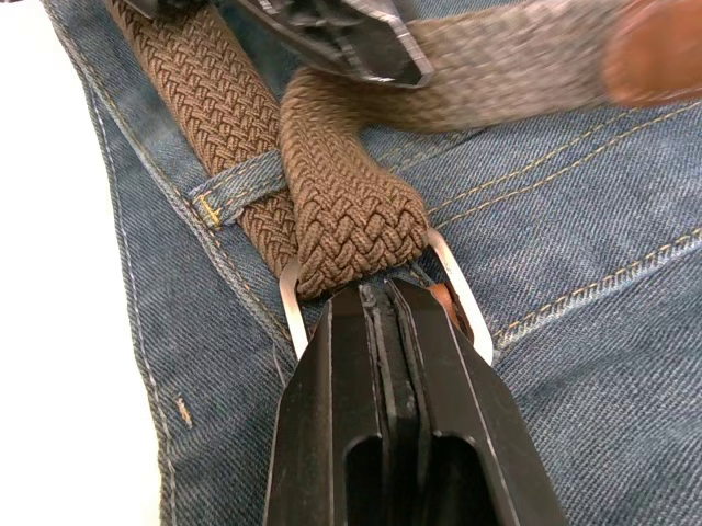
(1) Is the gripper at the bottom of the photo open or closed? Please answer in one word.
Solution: Closed
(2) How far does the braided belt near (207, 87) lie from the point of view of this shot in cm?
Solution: 12
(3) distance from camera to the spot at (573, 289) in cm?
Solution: 9
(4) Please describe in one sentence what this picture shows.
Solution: A black gripper is positioned at the metal buckle of a brown braided belt that is threaded through a loop on a pair of blue jeans.
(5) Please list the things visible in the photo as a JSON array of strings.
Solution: ["black gripper", "brown braided belt", "metal buckle", "blue denim jeans", "belt loop", "white surface"]
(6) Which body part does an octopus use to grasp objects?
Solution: Its arms, which have suckers
